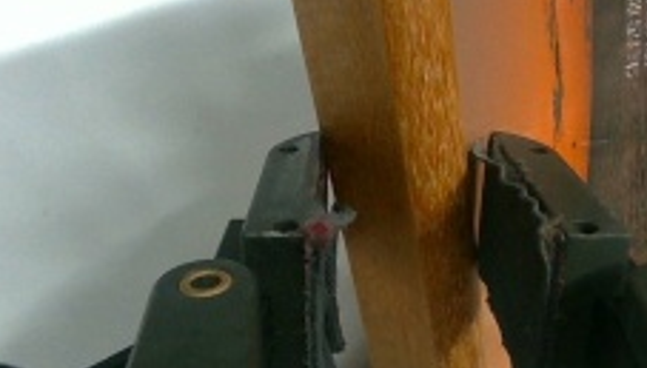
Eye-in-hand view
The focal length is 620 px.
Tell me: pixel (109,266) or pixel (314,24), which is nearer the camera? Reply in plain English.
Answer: Of pixel (109,266) and pixel (314,24), nearest the camera position is pixel (314,24).
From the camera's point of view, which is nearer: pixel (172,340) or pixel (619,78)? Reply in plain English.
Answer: In the comparison between pixel (172,340) and pixel (619,78), the closer to the camera is pixel (172,340).
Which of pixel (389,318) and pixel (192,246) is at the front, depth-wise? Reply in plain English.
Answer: The nearer to the camera, of pixel (389,318) and pixel (192,246), is pixel (389,318).
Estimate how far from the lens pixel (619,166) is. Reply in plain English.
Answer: The estimated depth of pixel (619,166) from the camera is 17.4 cm.
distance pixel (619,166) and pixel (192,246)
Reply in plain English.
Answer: Pixel (619,166) and pixel (192,246) sit about 12.3 cm from each other.
